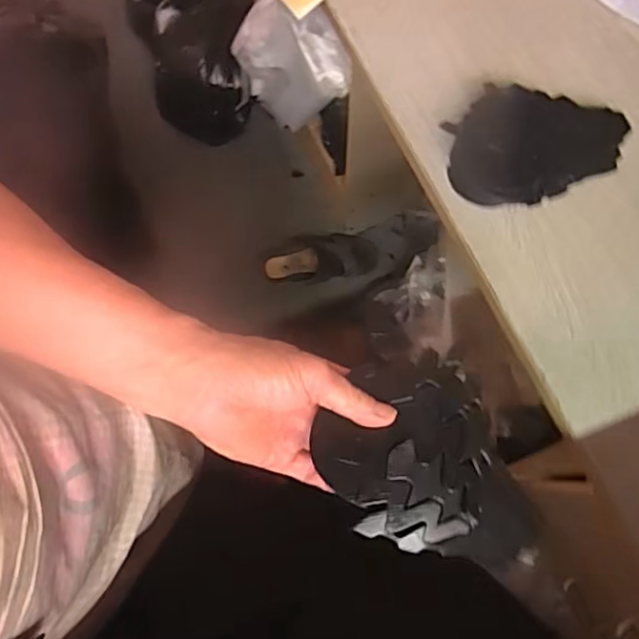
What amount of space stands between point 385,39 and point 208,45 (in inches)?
24.55

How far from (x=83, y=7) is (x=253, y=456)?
2.006 m

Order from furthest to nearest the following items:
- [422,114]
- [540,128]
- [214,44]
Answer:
[214,44], [422,114], [540,128]

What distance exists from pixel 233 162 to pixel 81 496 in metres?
1.102

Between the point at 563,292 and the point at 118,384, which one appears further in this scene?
the point at 563,292

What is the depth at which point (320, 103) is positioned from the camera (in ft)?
3.703

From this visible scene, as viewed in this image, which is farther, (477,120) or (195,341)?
(477,120)

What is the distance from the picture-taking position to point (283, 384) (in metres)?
0.351

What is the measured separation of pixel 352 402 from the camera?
0.371 meters

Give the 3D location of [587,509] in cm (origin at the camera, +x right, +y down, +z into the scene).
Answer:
(25.3, 18.0, 57.0)

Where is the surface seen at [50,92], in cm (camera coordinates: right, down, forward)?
(-58.7, -49.3, 131.1)

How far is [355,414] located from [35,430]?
223 millimetres

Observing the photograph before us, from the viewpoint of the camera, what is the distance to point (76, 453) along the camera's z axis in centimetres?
45.4

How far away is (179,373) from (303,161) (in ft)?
3.717

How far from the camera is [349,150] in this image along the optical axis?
3.768 ft

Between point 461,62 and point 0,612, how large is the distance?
628 mm

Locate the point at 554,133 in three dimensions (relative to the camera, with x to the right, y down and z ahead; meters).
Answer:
(0.216, -0.170, 0.553)

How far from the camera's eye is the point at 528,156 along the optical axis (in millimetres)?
552

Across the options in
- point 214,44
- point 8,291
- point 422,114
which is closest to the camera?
point 8,291

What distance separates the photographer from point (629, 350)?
561 millimetres

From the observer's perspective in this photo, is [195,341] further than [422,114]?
No

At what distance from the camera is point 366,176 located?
116.9 centimetres

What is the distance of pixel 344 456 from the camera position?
1.248 feet
